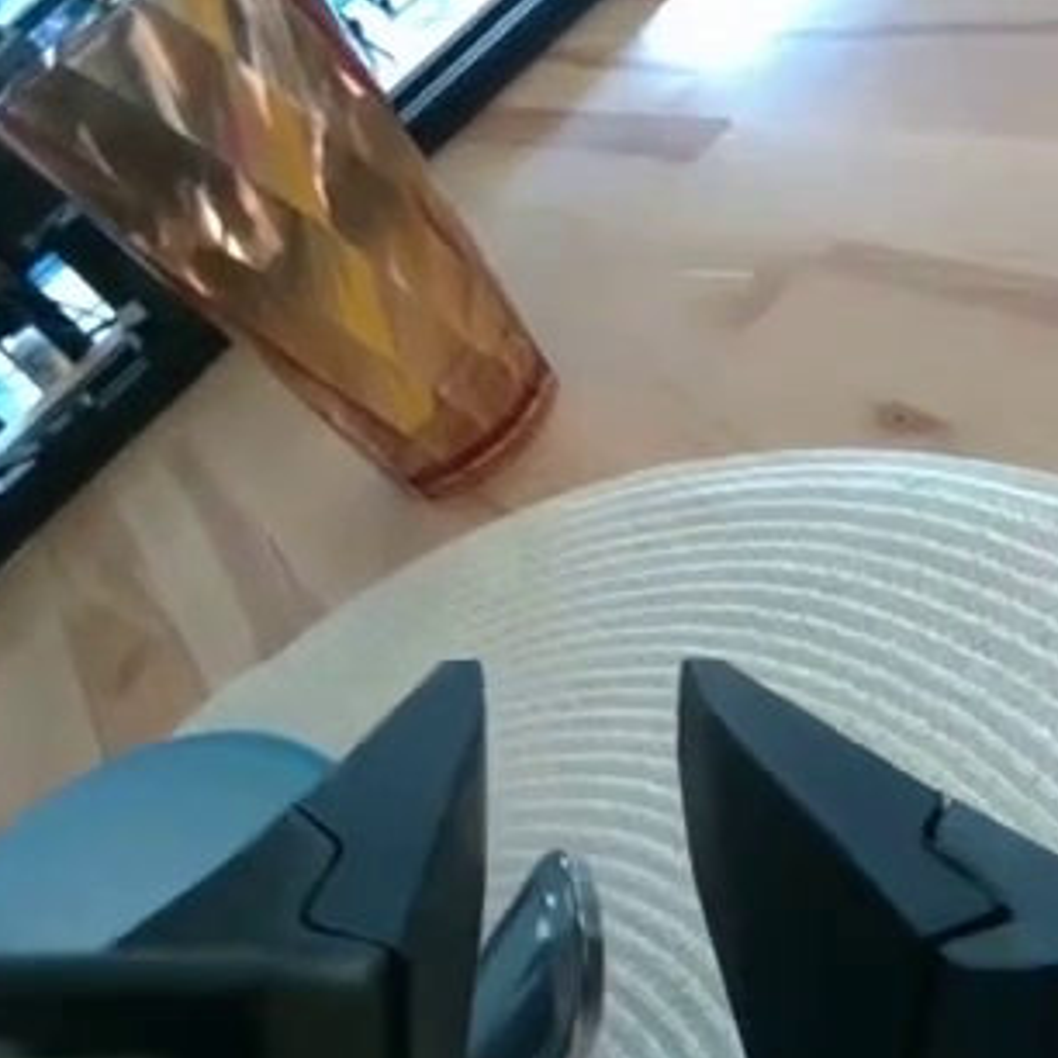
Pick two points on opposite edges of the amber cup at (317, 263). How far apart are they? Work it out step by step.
Actual size ≈ 15.5 cm
Edge pixels: (114, 6), (483, 472)
Apparent size = √((483 − 114)² + (472 − 6)²) = 594 px
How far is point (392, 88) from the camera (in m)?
0.615
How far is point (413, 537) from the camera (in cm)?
33.8
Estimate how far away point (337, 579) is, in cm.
34.8
